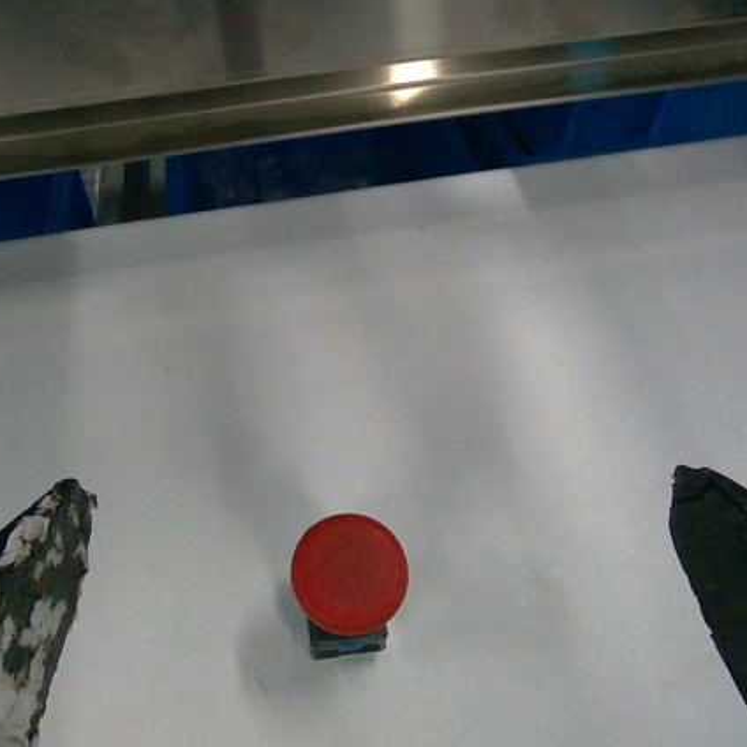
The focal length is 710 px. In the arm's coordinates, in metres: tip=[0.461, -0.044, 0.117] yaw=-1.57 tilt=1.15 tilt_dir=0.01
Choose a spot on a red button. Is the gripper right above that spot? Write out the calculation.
Red button: pixel (349, 578)
Where the gripper would land: (374, 710)
Offset right in the picture ≈ -0.007 m
Offset up in the picture ≈ 0.029 m
Picture right, in the arm's axes = (cos(yaw), sin(yaw)) = (cos(-1.57), sin(-1.57)) = (0.001, -1.000)
Picture up, in the arm's axes = (-sin(yaw), cos(yaw)) = (1.000, 0.001)
Move = offset right × picture right + offset up × picture up = -0.007 × (0.001, -1.000) + 0.029 × (1.000, 0.001) = (0.029, 0.007) m
Target = tip + move = (0.461, -0.044) + (0.029, 0.007) = (0.490, -0.037) m
Length of the move = √(0.029² + 0.007²) = 0.030 m
Lined up (within 0.02 m)? 0.030 ≥ 0.02, so no
